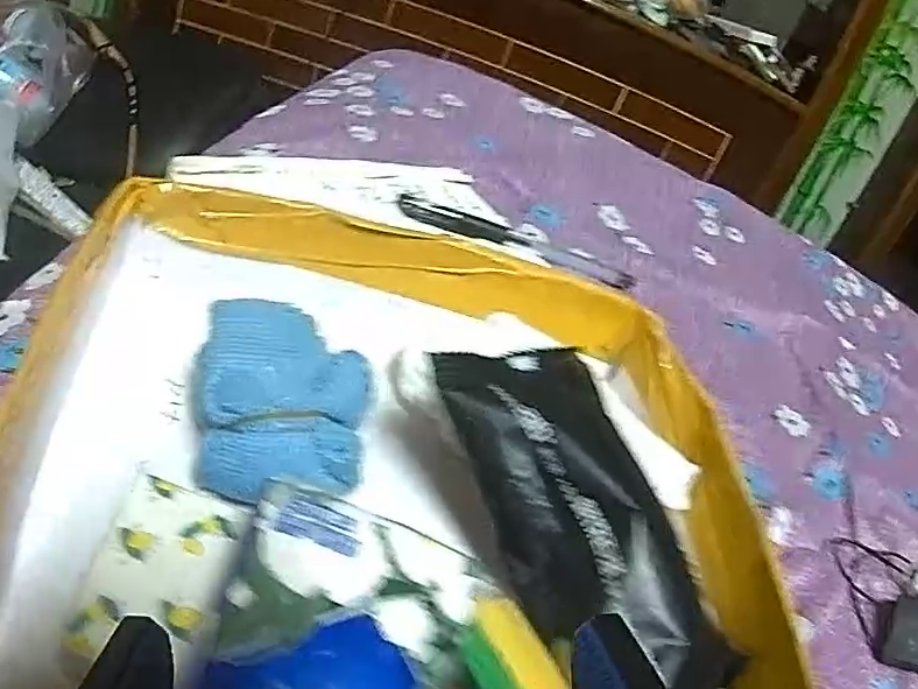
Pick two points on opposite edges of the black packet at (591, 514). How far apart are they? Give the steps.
Actual size ≈ 5.0 cm
Edge pixels: (500, 560), (651, 485)
Size in the image = √((651 − 500)² + (560 − 485)²) = 169 px
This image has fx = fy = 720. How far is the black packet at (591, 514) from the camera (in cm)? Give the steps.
Distance from the camera = focal length × actual size ÷ size in the image = 720 × 5.0 ÷ 169 = 21.3 cm
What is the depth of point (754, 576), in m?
0.213
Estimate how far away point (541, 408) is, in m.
0.206
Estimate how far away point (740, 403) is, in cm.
35.7
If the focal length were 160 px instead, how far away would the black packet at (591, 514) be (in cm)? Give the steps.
Distance from the camera = focal length × actual size ÷ size in the image = 160 × 5.0 ÷ 169 = 4.7 cm
